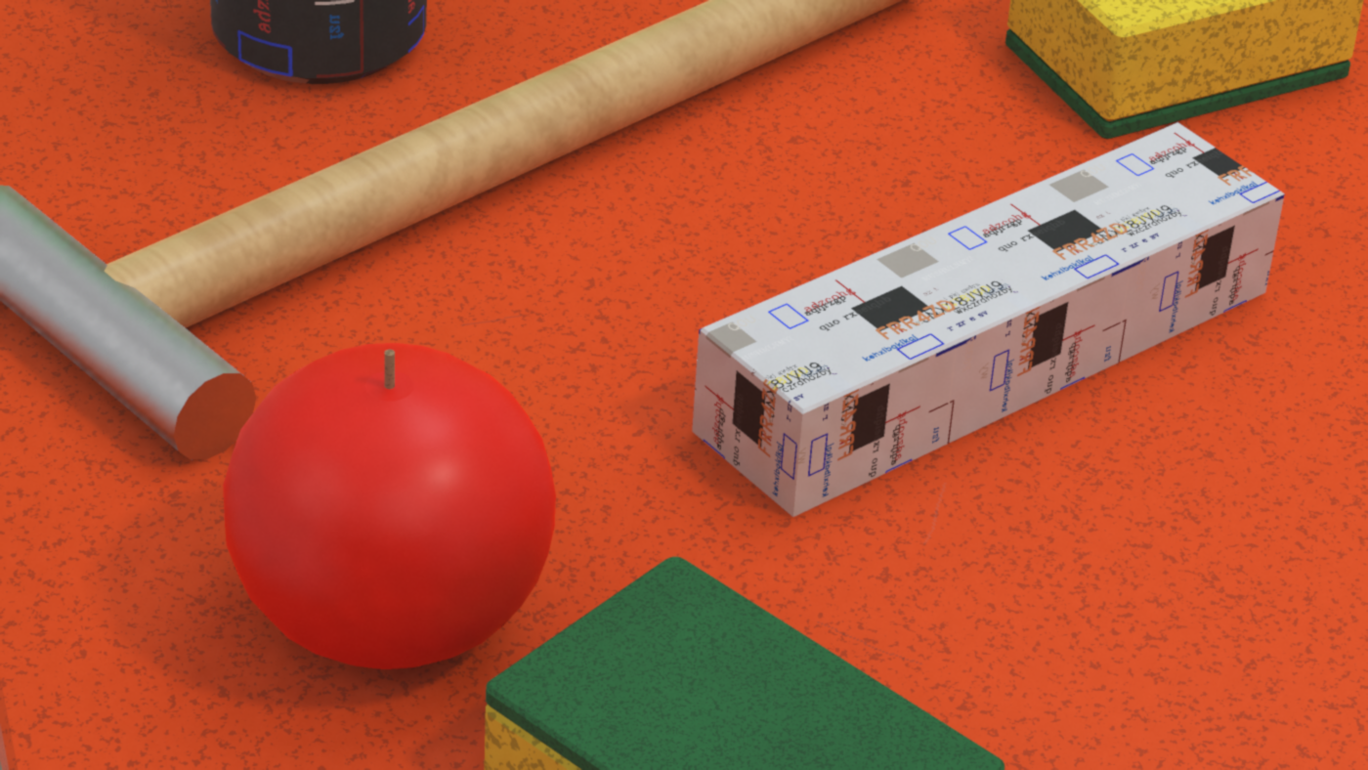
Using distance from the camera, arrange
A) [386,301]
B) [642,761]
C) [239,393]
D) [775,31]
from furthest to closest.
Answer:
[775,31] → [386,301] → [239,393] → [642,761]

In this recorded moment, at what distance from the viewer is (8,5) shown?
1.103 meters

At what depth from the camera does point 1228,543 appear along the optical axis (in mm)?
925

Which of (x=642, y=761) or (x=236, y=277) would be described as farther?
(x=236, y=277)

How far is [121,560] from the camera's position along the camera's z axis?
35.32 inches

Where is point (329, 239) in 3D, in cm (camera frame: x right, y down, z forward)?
(-10.1, -4.1, 98.6)

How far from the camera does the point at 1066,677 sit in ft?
2.888

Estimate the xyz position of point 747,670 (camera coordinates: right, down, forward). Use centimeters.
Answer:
(1.5, 6.8, 83.1)

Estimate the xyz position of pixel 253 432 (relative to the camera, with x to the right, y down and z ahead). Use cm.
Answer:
(-10.5, 1.2, 84.3)

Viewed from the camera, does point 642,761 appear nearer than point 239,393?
Yes

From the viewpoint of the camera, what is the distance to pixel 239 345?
971mm

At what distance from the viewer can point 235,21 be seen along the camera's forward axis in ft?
3.497

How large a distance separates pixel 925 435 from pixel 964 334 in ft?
0.102

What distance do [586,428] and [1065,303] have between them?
13.6 centimetres

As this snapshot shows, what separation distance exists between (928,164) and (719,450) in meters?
0.158

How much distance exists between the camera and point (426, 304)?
990 millimetres

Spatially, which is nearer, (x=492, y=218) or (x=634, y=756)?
(x=634, y=756)

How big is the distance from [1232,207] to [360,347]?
0.885 ft

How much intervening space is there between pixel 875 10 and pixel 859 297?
7.77 inches

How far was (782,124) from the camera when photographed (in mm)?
1072

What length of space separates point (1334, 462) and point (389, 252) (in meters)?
0.276

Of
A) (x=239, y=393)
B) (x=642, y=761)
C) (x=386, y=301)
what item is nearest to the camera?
(x=642, y=761)

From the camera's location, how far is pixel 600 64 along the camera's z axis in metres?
1.047
